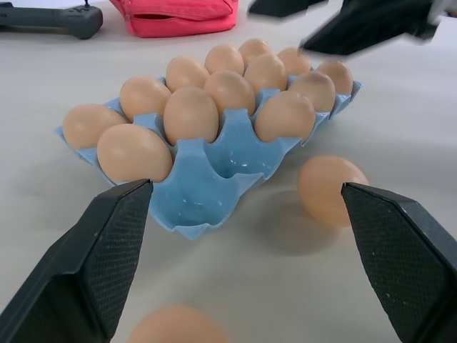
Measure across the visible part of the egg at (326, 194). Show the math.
Physical size ≈ 3.9 cm
Edge pixels: (315, 219), (342, 158)
Size in pixels = sqrt((342 - 315)^2 + (219 - 158)^2) = 67 px
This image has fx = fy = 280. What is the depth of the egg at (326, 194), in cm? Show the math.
Depth = focal length * physical size / size in pixels = 280 * 3.9 / 67 = 16.3 cm
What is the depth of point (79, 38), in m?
0.467
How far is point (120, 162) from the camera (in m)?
0.153
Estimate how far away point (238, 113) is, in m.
0.194
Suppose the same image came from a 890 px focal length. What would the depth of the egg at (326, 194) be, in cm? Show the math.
Depth = focal length * physical size / size in pixels = 890 * 3.9 / 67 = 51.8 cm
